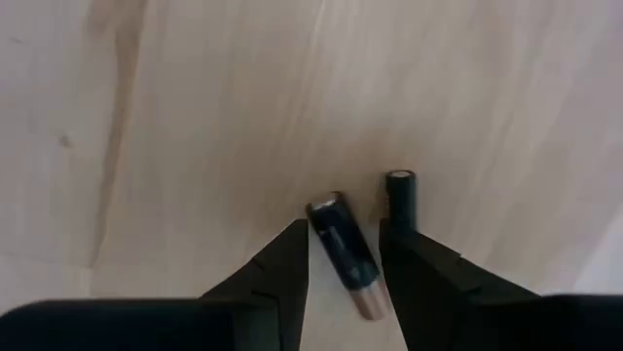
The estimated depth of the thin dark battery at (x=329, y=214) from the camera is four inches.
